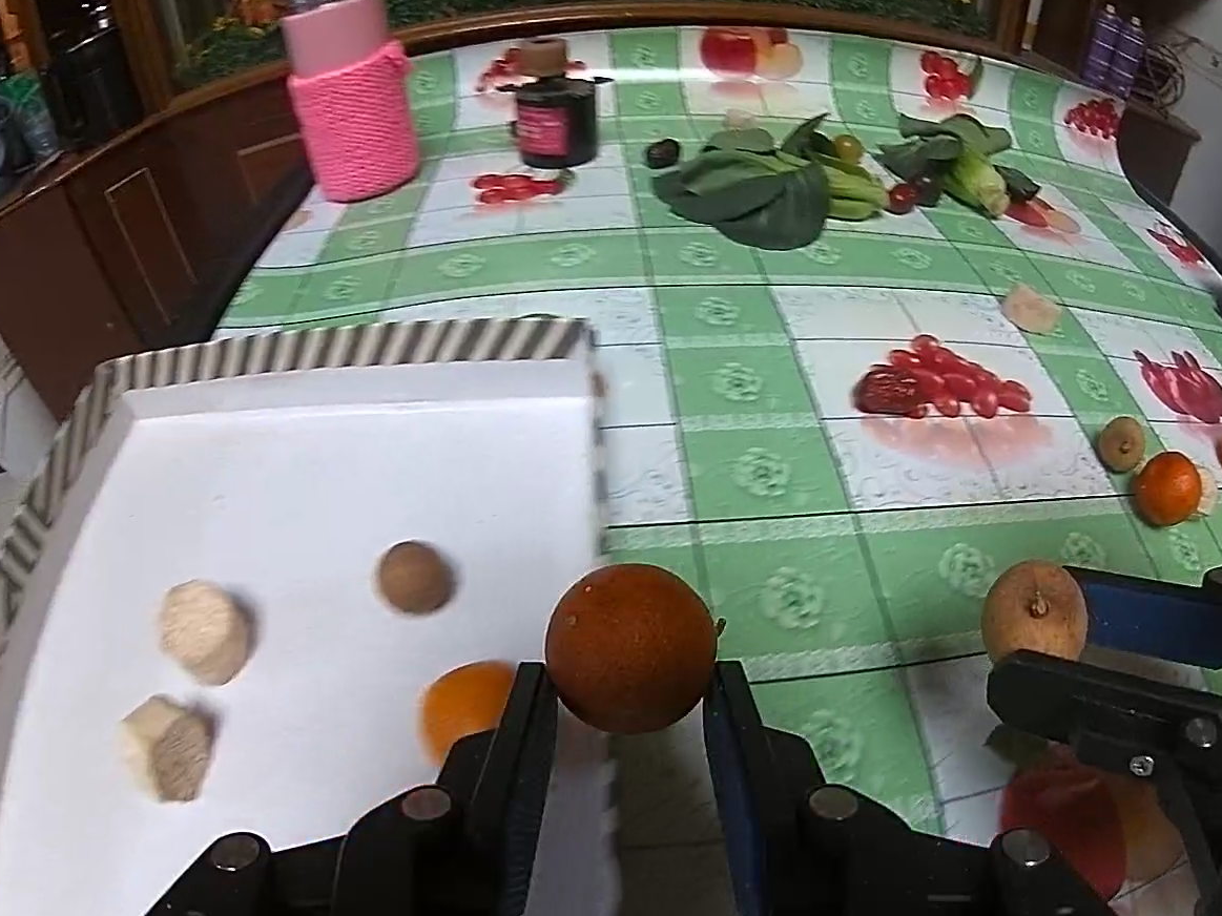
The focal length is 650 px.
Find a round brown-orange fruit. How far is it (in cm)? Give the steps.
Location: (629, 645)
Edge pixels: (607, 731), (652, 566)
Size in the image = √((652 - 607)² + (731 - 566)²) = 171 px
True size ≈ 3.0 cm
Distance = focal length · true size / size in the image = 650 · 3.0 / 171 = 11.4 cm
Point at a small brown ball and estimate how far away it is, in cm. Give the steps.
Location: (416, 577)
Edge pixels: (386, 551), (442, 608)
Size in the image = √((442 - 386)² + (608 - 551)²) = 80 px
True size ≈ 2.4 cm
Distance = focal length · true size / size in the image = 650 · 2.4 / 80 = 19.5 cm
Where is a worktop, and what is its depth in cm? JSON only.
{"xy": [764, 414], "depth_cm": 25.0}
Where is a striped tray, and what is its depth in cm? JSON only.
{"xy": [312, 346], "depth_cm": 22.5}
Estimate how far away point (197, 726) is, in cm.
15.3
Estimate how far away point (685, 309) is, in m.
0.29
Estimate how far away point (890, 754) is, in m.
0.17
